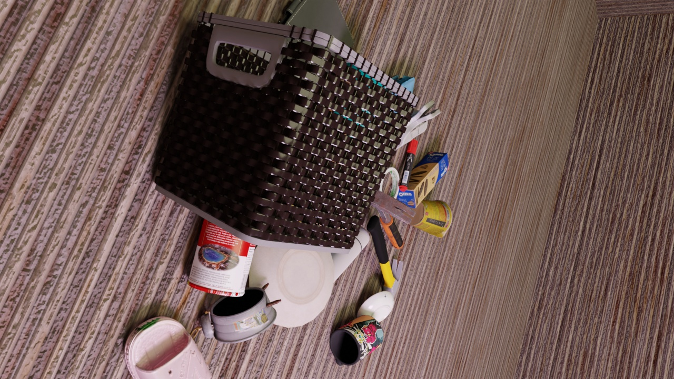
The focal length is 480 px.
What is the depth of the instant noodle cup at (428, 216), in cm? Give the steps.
Edges: (415, 209), (451, 223)
Physical size across the view ≈ 10.4 cm
Size in the image = sqrt((451 - 415)^2 + (223 - 209)^2) = 39 px
Depth = focal length * physical size / size in the image = 480 * 10.4 / 39 = 128.0 cm
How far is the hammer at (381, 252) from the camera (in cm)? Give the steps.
Edges: (374, 215), (396, 293)
Physical size across the view ≈ 19.1 cm
Size in the image = sqrt((396 - 374)^2 + (293 - 215)^2) = 81 px
Depth = focal length * physical size / size in the image = 480 * 19.1 / 81 = 113.2 cm
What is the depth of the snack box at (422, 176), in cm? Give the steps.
Edges: (444, 152), (403, 203)
Physical size across the view ≈ 17.3 cm
Size in the image = sqrt((444 - 403)^2 + (203 - 152)^2) = 65 px
Depth = focal length * physical size / size in the image = 480 * 17.3 / 65 = 127.8 cm
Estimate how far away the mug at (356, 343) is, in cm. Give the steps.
Edges: (332, 354), (381, 327)
Physical size across the view ≈ 12.8 cm
Size in the image = sqrt((381 - 332)^2 + (354 - 327)^2) = 56 px
Depth = focal length * physical size / size in the image = 480 * 12.8 / 56 = 109.7 cm
